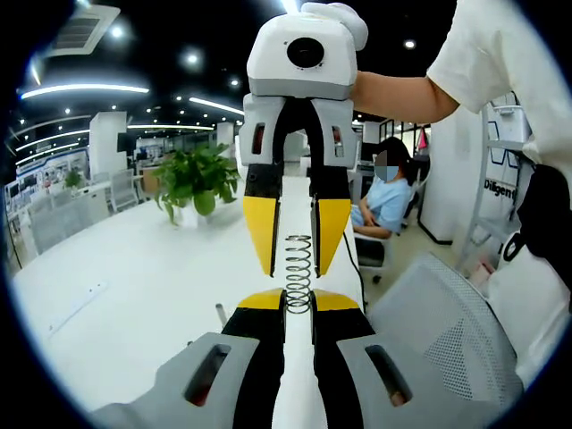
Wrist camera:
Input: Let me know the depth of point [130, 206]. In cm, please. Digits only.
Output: 212.5
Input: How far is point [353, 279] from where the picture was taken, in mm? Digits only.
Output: 401
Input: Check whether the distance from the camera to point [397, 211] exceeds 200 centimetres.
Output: No
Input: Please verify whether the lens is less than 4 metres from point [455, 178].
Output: Yes
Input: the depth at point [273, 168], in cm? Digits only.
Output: 11.6
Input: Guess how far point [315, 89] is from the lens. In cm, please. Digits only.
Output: 11.5
